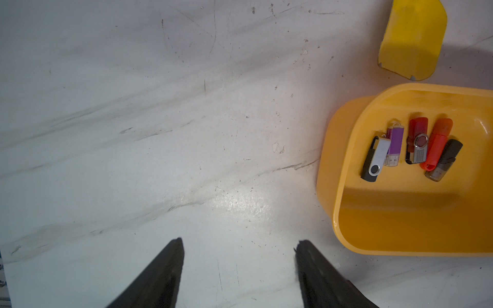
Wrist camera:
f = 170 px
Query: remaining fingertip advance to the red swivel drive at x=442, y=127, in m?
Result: around 0.15 m
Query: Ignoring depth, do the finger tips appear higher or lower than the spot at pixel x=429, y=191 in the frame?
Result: lower
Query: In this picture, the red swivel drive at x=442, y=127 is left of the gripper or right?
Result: right
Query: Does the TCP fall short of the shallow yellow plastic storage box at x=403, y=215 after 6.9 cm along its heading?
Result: yes
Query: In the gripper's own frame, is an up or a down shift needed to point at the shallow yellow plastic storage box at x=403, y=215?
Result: down
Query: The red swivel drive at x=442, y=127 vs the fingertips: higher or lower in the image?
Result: higher
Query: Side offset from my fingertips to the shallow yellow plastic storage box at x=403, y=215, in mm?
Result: right: 227 mm
